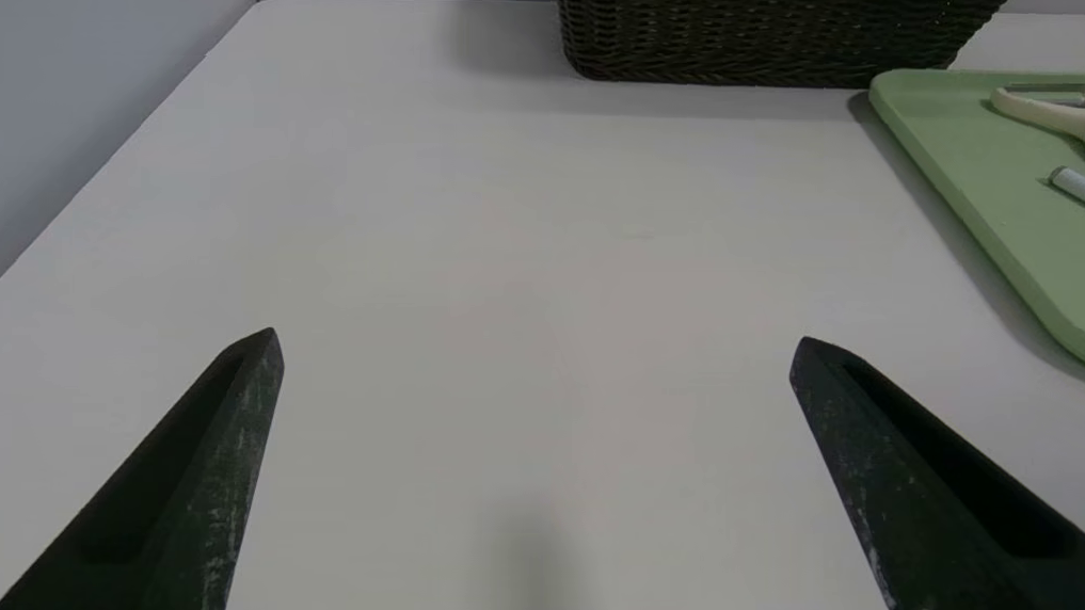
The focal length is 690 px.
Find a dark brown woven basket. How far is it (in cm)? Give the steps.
Pixel: (735, 36)
Opposite edges: (563, 37), (969, 37)
Apparent size = 969 − 563 = 406 px
Real size ≈ 23.6 cm
Distance = focal length × real size ÷ apparent size = 690 × 23.6 ÷ 406 = 40.1 cm
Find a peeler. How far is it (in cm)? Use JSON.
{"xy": [1082, 116], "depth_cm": 37.0}
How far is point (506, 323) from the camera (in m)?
0.268
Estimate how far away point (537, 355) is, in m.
0.256
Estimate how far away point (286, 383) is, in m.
0.244
